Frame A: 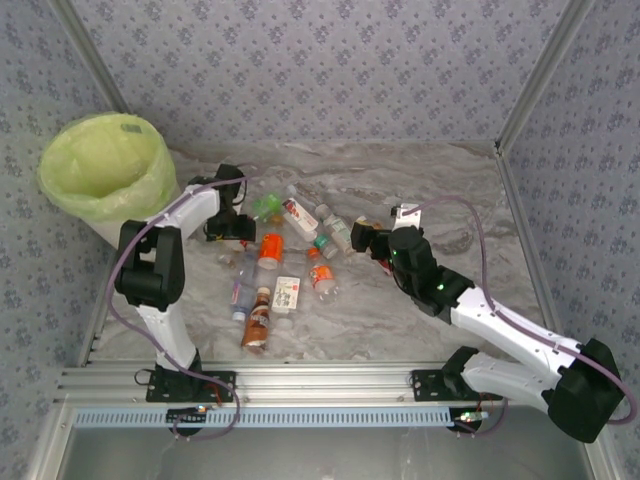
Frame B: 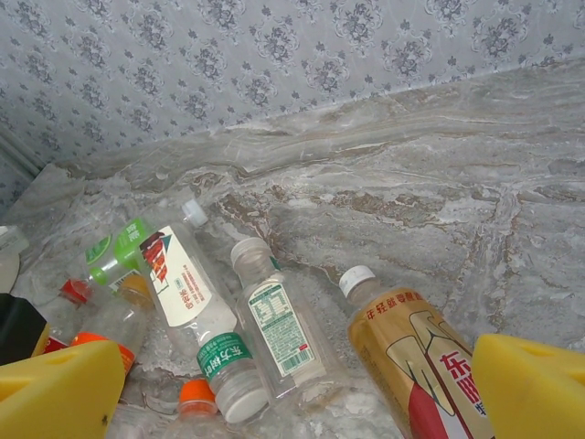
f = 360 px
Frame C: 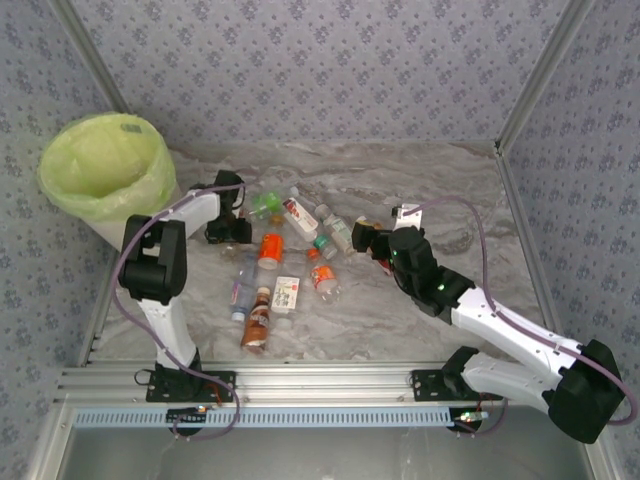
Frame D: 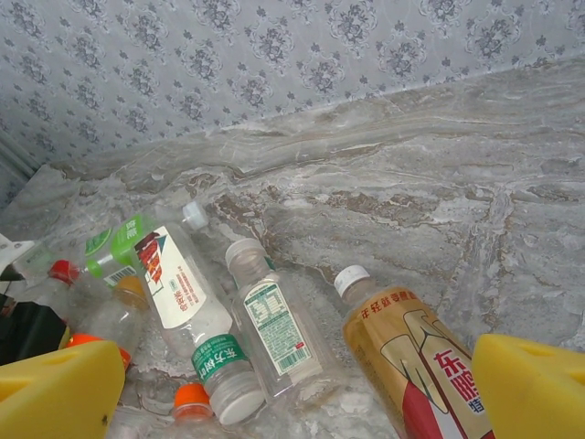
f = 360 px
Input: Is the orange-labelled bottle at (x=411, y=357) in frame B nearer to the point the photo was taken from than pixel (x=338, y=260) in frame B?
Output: Yes.
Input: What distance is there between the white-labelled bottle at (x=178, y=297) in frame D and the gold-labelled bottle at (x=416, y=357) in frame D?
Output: Roughly 19.8 cm.
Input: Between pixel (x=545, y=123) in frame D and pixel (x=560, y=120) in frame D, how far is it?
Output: Roughly 1.5 cm.
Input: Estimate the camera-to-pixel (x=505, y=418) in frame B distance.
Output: Roughly 8.1 cm.
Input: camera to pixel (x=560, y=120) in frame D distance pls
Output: Roughly 38.8 cm.
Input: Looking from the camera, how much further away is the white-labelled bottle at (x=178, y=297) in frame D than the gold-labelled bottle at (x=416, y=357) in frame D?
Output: Roughly 9.0 cm.
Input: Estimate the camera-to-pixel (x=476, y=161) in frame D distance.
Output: Roughly 38.7 cm.
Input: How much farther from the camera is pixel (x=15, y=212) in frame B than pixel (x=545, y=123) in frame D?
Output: 25.3 cm.
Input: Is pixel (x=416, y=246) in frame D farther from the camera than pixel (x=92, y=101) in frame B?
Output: No.
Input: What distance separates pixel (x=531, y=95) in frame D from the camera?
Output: Roughly 42.5 cm.
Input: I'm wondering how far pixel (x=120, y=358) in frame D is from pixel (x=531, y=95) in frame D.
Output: Roughly 50.5 cm.
